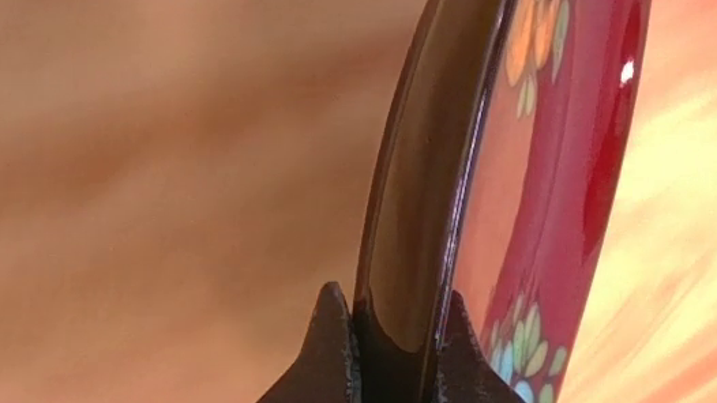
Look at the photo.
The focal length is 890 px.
camera-to-plate at (536, 86) distance:
6.3 in
pixel (68, 207) depth value:
7.7 in
Euclidean distance pixel (15, 196) to the plate at (536, 86):
4.3 in
viewer distance to pixel (105, 176):
7.8 in
pixel (712, 76) range from camera:
12.5 in
distance from camera to pixel (494, 63):
4.4 in
pixel (627, 335) observed depth:
11.5 in
distance camera to pixel (15, 196):
7.4 in
